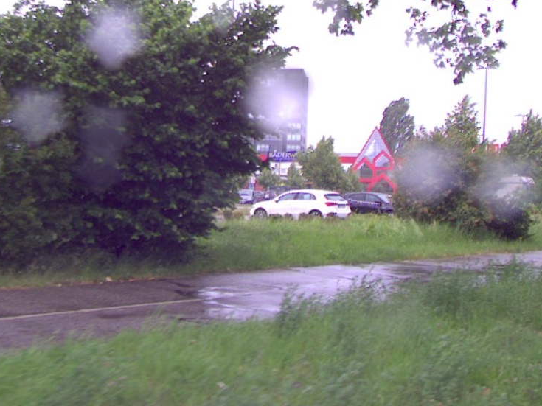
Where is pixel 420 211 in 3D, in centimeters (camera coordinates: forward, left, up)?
(2307, -443, -24)

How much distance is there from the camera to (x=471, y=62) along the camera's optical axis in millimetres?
13237

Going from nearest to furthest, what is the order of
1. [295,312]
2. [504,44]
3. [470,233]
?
1. [295,312]
2. [504,44]
3. [470,233]

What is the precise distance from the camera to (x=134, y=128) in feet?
39.2

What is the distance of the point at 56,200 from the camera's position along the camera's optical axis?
40.2 ft

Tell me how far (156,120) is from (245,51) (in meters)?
2.19

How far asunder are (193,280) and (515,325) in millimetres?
5318

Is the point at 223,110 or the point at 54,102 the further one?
the point at 223,110

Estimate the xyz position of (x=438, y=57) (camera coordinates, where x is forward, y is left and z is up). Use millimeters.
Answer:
(13345, -2867, 2464)

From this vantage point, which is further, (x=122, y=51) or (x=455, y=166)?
(x=455, y=166)

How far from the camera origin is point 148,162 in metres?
11.6

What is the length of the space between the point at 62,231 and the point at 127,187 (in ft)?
5.52

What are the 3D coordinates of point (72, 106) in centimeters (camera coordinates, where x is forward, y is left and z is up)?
(1173, 326, 153)

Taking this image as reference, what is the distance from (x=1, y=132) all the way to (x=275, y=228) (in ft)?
36.4

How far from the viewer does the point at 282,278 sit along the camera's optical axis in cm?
1191

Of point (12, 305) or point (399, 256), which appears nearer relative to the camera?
point (12, 305)

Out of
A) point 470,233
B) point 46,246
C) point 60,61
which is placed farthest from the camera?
point 470,233

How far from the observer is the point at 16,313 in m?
7.80

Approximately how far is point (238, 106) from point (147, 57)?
1763 millimetres

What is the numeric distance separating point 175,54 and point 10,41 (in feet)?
8.80

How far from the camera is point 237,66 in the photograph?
12.5 m

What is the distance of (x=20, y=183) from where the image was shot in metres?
10.4

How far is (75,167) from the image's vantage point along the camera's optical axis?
11.2 metres
